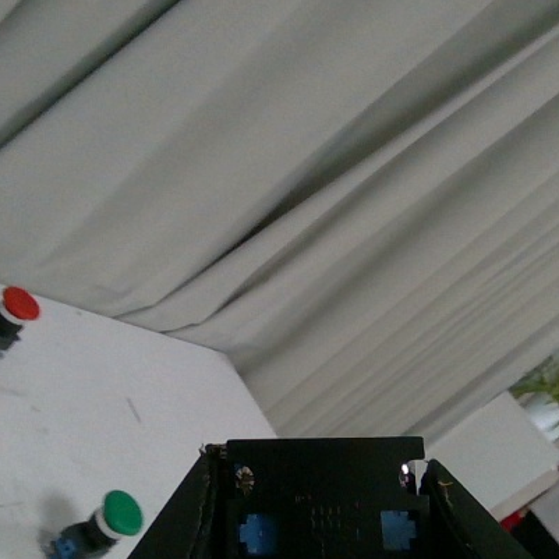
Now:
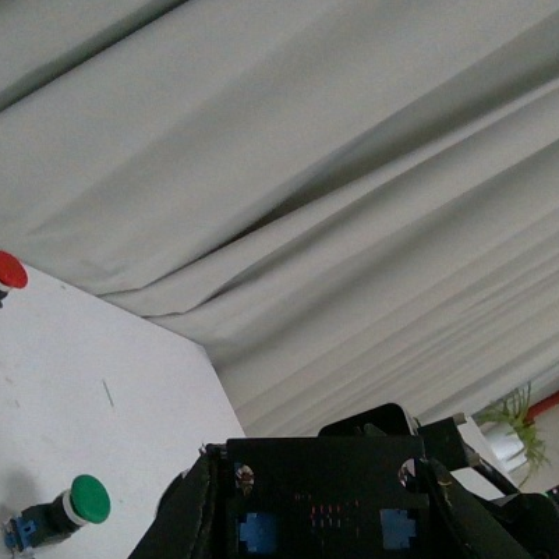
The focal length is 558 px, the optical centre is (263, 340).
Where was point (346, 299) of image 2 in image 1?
[360, 288]
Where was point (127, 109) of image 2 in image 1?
[113, 133]
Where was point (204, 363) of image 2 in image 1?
[227, 370]
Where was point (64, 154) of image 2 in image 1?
[60, 185]
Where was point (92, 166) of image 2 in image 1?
[89, 193]
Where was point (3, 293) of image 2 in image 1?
[18, 327]
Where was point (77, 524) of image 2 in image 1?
[113, 539]
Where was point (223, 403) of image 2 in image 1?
[251, 407]
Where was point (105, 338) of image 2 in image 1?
[125, 357]
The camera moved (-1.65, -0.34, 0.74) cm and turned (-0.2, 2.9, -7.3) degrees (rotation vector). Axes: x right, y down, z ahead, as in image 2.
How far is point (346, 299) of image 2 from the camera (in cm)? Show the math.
Same point in image 1: (360, 288)
Lens distortion: small
Without the rotation = (360, 288) rotated by (0.2, -2.9, 7.3) degrees = (337, 297)
Shift in x = 337 - 346 = -9 px, too small to triangulate
Estimated depth ≈ 105.8 cm
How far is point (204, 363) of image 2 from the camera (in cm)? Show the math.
Same point in image 1: (227, 370)
Lens distortion: small
Without the rotation = (227, 370) rotated by (0.2, -2.9, 7.3) degrees = (195, 362)
Shift in x = 195 - 204 = -9 px, too small to triangulate
Estimated depth ≈ 105.7 cm
